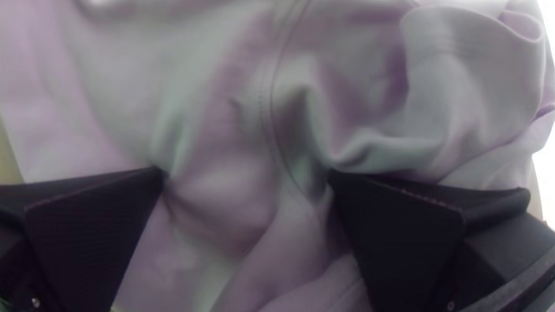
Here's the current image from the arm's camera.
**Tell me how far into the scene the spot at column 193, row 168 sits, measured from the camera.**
about 10.2 cm

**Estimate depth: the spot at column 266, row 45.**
about 10.3 cm

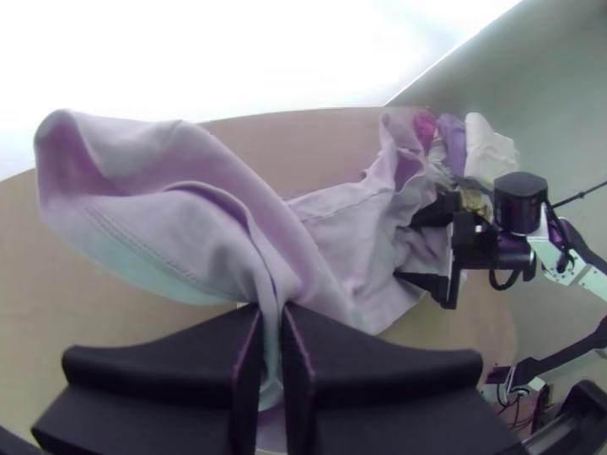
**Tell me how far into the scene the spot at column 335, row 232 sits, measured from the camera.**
about 34.6 cm

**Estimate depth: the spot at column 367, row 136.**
about 49.0 cm

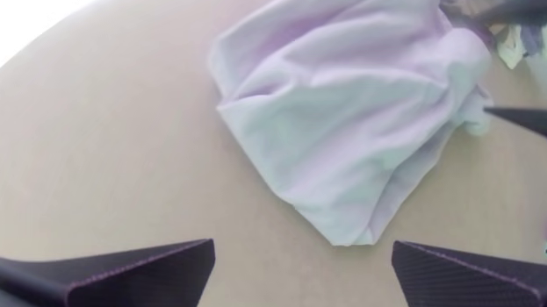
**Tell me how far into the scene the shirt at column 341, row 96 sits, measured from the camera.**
about 22.0 cm

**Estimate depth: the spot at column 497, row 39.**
about 37.6 cm

